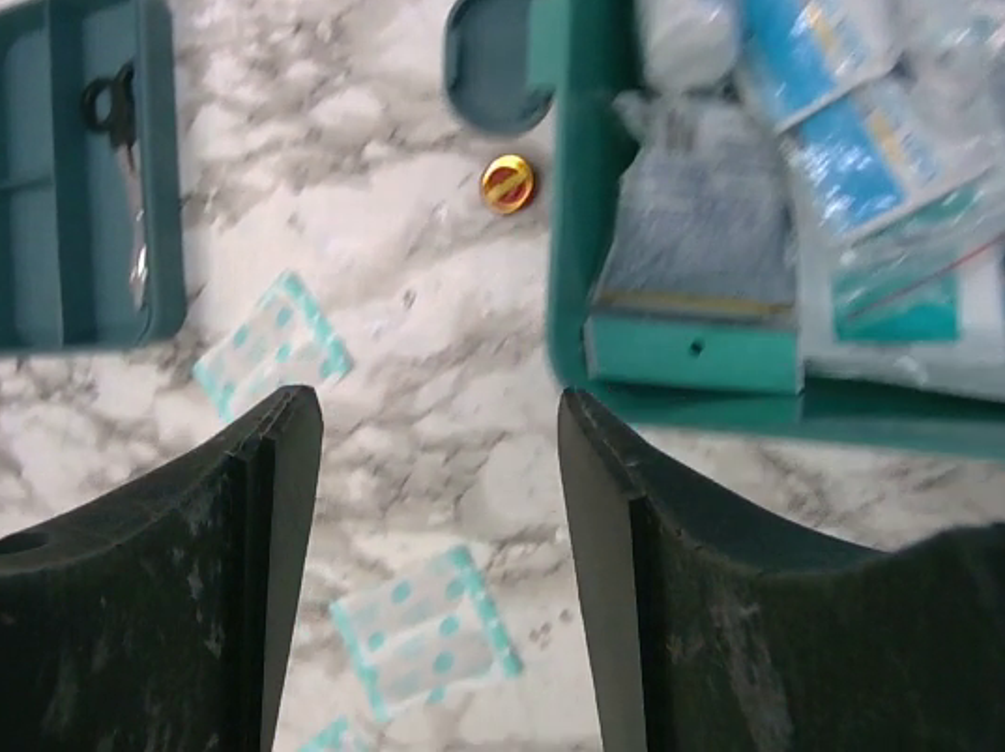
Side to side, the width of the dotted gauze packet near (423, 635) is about 6.0 cm.
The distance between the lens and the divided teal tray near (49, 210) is 46.9 cm.
